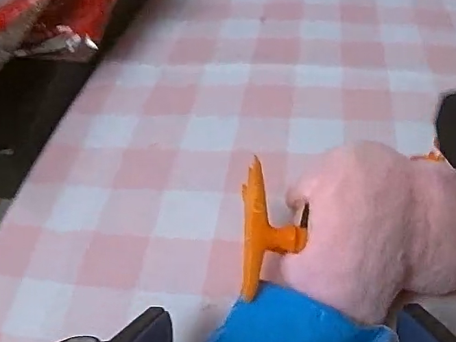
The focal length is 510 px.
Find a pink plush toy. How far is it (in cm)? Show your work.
Location: (394, 224)
Edges: (360, 323), (407, 157)
Apparent size = sqrt((407 - 360)^2 + (323 - 157)^2) = 173 px
True size ≈ 5.5 cm
Depth = focal length * true size / apparent size = 510 * 5.5 / 173 = 16.2 cm
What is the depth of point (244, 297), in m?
0.161
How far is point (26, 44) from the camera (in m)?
0.255
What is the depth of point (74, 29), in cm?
26.6
